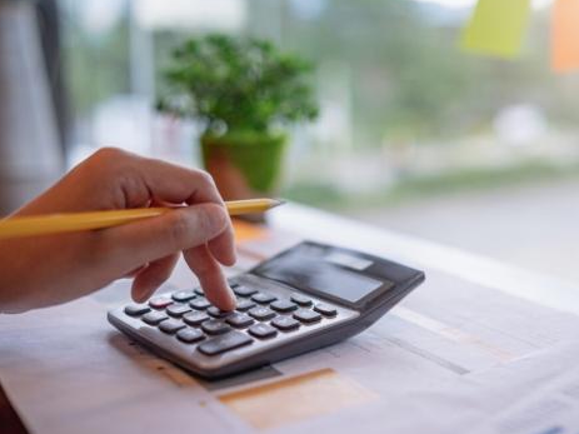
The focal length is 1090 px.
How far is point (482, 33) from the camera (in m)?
0.668
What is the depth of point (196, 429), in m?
0.430
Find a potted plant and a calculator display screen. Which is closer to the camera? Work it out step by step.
Potted plant: at (239, 106), depth ≈ 81.1 cm
Calculator display screen: at (320, 278), depth ≈ 55.6 cm
Comparison: 55.6 < 81.1
Closer: calculator display screen
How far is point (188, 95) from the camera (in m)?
0.830
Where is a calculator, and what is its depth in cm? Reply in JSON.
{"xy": [270, 309], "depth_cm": 52.3}
